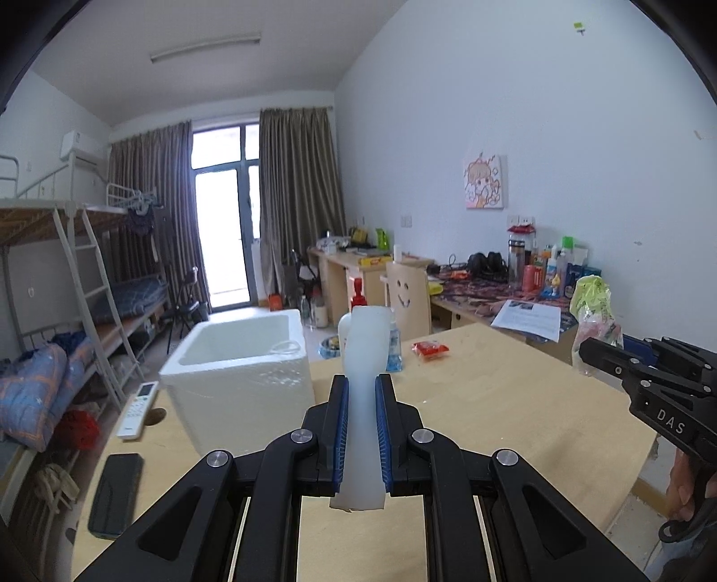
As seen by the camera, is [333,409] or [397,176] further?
[397,176]

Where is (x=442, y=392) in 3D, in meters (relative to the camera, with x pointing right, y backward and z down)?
(0.143, -0.452, 0.141)

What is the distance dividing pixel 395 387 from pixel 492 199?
124.5cm

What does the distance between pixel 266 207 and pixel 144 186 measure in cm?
178.3

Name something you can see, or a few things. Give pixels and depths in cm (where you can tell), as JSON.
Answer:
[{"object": "black phone", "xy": [114, 493]}, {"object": "wooden table", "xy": [493, 403], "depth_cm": 40.6}, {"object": "open white foam box", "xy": [242, 376], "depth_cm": 25.7}, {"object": "white foam strip", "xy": [364, 403], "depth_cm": 11.8}, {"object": "red packet", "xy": [430, 349], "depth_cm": 56.1}, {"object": "blue bottle", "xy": [395, 349]}]

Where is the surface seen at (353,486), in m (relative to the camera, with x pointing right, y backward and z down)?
(-0.003, -0.096, 0.071)

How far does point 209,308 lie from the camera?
10.853 ft

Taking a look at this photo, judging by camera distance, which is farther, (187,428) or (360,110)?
(360,110)

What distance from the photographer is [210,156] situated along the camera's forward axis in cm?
287.3

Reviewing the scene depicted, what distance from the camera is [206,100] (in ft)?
8.04

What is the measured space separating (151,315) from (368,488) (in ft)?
10.89

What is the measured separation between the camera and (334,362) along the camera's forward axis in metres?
0.58

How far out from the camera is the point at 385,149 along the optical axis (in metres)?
2.20

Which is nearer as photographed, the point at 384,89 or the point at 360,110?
the point at 384,89

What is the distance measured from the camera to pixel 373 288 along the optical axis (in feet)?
5.84

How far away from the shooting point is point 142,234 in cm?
201.5

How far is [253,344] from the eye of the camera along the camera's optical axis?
0.39m

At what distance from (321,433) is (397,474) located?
0.03 m
